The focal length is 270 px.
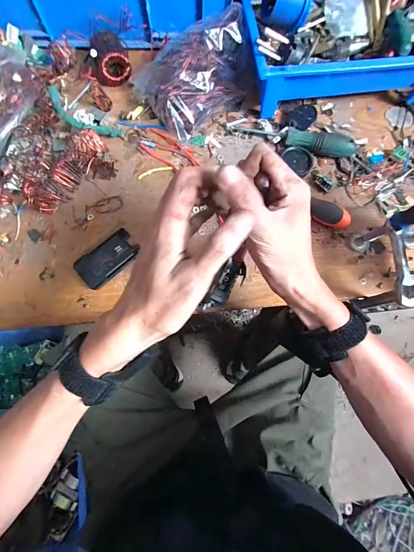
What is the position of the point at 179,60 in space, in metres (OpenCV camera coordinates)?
(-0.042, -0.332, 0.423)

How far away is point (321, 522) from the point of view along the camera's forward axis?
0.33m

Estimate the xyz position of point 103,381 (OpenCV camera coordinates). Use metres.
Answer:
(-0.086, 0.088, 0.228)

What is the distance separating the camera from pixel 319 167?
0.46m

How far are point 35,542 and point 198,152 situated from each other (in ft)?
3.42

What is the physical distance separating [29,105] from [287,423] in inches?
26.88

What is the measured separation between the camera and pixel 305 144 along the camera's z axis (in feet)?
1.46

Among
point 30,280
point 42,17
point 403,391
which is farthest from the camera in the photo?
point 42,17

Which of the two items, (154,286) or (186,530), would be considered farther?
(186,530)

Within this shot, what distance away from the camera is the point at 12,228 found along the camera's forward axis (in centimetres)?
41.5

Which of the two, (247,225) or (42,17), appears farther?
(42,17)

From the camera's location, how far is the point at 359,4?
0.43m

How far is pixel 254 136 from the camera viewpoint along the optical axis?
0.47m

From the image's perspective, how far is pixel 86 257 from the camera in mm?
391

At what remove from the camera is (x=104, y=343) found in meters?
0.22

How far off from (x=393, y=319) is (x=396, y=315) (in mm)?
24

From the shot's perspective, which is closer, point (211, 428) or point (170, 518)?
point (170, 518)

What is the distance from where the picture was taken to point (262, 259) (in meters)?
0.22

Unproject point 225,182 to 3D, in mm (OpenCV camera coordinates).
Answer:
(13, -65, 189)

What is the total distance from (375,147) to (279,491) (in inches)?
22.13

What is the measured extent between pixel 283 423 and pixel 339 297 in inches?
9.79

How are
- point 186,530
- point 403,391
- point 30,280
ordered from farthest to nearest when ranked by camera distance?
1. point 30,280
2. point 186,530
3. point 403,391

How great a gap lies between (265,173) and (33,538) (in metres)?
1.06
